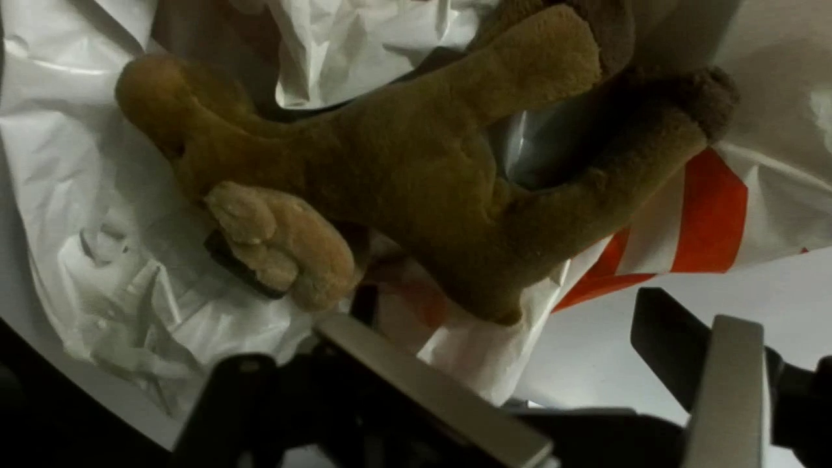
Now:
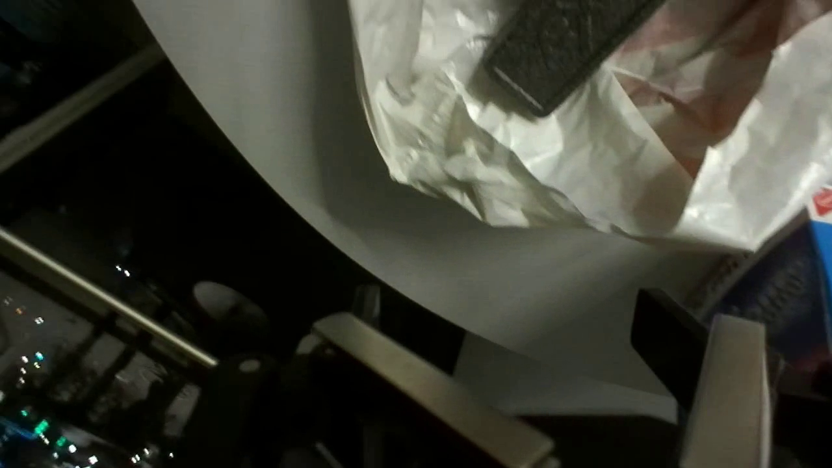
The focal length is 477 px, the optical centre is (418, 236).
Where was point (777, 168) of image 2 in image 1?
hidden
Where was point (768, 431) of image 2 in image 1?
on the gripper
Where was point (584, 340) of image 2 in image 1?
out of view
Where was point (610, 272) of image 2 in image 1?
hidden
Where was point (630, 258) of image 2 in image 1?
hidden
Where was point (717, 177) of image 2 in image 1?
hidden
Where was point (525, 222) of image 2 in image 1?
hidden
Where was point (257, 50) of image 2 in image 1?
out of view
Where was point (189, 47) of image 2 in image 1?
out of view
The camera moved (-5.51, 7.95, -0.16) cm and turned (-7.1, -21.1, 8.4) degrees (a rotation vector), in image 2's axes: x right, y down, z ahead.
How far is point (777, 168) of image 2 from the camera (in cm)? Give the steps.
Same point in image 1: hidden, so can't triangulate
Estimated depth ≈ 22.2 cm
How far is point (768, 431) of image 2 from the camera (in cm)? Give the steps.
Same point in image 1: it moves with the camera, so can't triangulate
Estimated depth ≈ 8.3 cm
